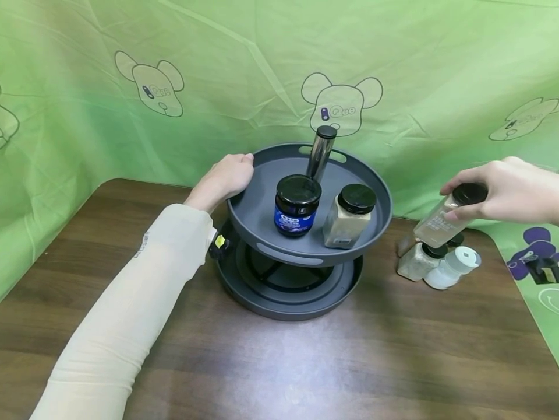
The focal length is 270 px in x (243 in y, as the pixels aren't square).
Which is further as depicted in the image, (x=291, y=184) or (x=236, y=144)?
(x=236, y=144)

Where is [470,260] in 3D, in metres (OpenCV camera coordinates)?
(0.350, 0.104, 0.489)

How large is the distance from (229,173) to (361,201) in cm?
17.8

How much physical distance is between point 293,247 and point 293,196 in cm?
9.1

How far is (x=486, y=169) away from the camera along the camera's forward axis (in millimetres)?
285

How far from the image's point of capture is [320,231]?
15.70 inches

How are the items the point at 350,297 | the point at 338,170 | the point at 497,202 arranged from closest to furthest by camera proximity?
the point at 497,202 < the point at 338,170 < the point at 350,297

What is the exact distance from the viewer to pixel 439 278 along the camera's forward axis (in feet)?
1.78

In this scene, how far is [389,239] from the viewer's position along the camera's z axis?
641mm

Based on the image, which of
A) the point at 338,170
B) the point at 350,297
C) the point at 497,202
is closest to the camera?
the point at 497,202

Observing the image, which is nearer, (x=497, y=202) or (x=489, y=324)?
(x=497, y=202)

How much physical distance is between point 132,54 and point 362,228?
1.511 ft

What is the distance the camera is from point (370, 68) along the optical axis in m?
0.38

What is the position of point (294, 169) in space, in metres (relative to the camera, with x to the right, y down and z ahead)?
(0.026, -0.081, 0.479)

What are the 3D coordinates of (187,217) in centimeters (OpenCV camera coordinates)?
(-10.0, 0.8, 29.5)

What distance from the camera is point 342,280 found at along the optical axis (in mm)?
552

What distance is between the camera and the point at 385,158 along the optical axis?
487 mm

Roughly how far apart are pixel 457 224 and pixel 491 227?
1.454ft

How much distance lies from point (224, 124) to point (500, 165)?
41.6cm

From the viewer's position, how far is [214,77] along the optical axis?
42.3cm

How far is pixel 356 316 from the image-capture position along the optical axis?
513mm

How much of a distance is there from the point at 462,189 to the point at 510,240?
46.3cm
